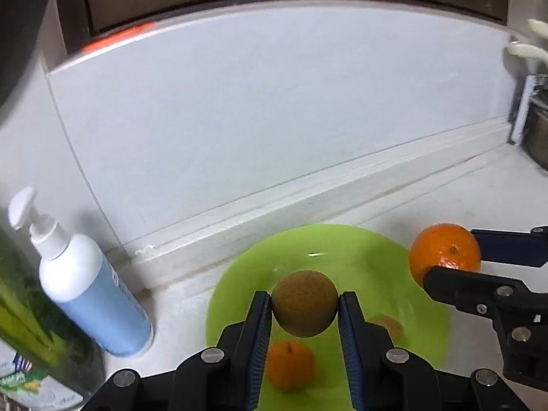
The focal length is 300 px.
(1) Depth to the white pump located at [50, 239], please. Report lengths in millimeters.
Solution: 149 millimeters
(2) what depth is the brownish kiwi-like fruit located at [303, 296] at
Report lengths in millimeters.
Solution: 112 millimeters
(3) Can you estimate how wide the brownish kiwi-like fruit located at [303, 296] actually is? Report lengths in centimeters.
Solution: 2.6 centimeters
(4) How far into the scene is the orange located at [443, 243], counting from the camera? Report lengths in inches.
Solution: 5.5 inches
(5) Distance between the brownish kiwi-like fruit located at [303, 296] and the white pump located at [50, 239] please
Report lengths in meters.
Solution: 0.178 meters
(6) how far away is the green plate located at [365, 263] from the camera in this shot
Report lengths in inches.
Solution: 12.1 inches
